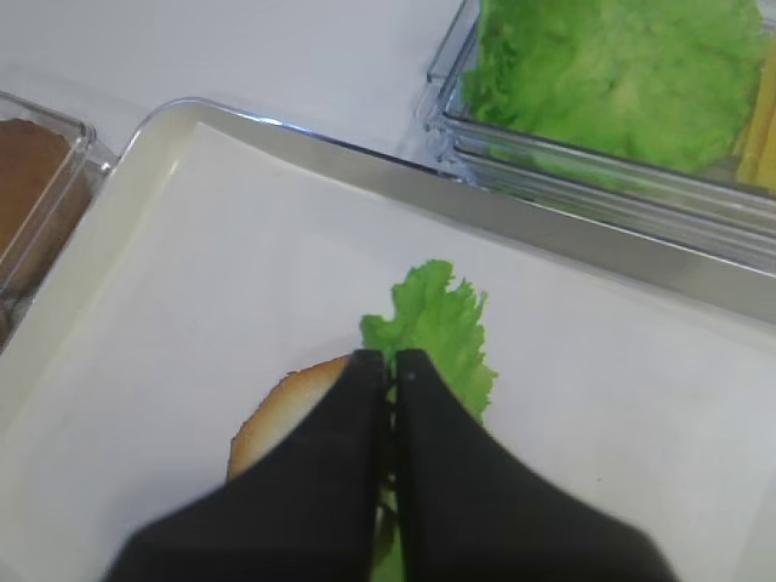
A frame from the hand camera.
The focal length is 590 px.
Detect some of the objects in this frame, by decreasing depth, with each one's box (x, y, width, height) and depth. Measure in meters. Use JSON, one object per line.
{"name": "brown burger patty", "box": [0, 119, 90, 173], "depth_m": 0.313}
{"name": "clear plastic container", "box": [0, 92, 115, 257], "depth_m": 0.306}
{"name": "white tray", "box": [0, 101, 776, 481], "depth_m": 0.301}
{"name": "clear plastic container", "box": [418, 0, 358, 273], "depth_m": 0.204}

